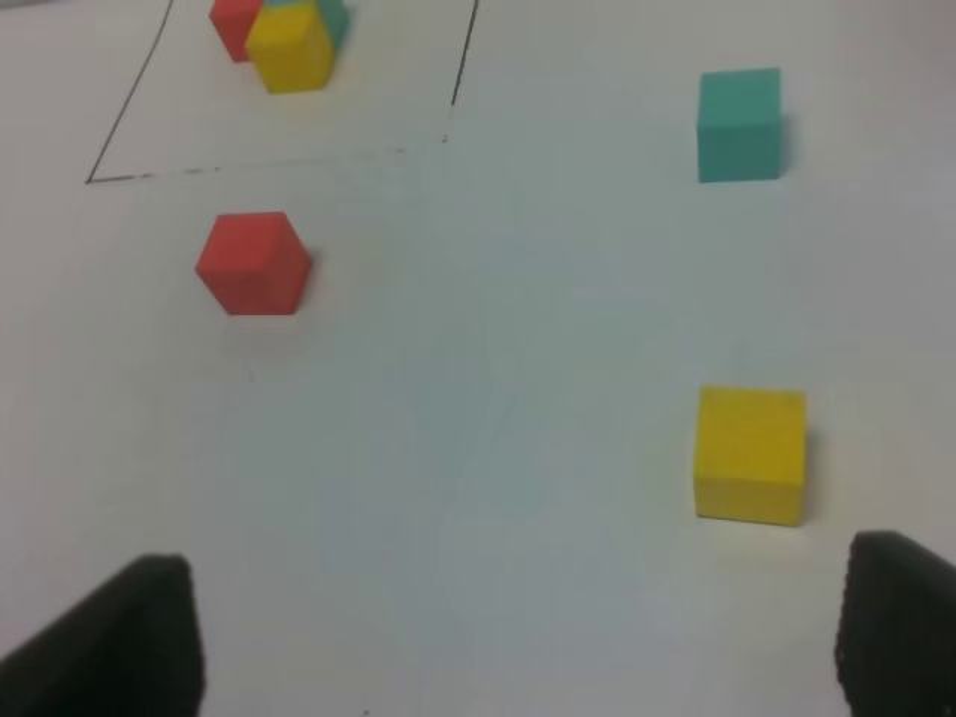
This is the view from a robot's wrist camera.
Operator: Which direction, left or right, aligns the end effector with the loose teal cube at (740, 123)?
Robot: right
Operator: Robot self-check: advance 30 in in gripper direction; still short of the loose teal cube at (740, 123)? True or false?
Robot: false
